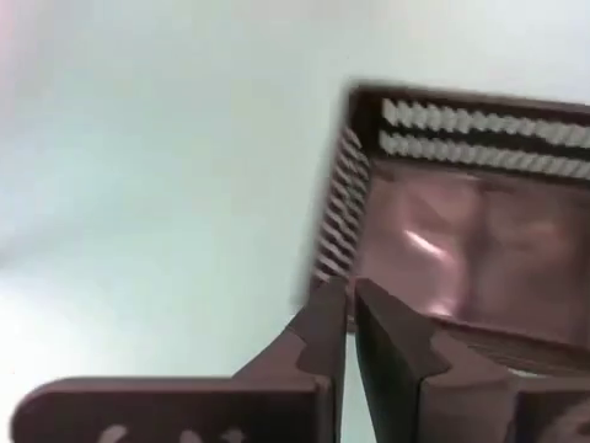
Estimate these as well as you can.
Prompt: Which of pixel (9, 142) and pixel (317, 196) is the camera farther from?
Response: Pixel (9, 142).

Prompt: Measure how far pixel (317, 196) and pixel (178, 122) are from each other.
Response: 9.8 centimetres.

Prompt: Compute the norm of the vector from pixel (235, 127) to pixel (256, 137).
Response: 1.5 centimetres.

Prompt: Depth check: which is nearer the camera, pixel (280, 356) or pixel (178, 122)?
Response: Pixel (280, 356).

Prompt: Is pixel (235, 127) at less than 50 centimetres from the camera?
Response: Yes.

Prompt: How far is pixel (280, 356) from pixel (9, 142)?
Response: 27.4 centimetres.

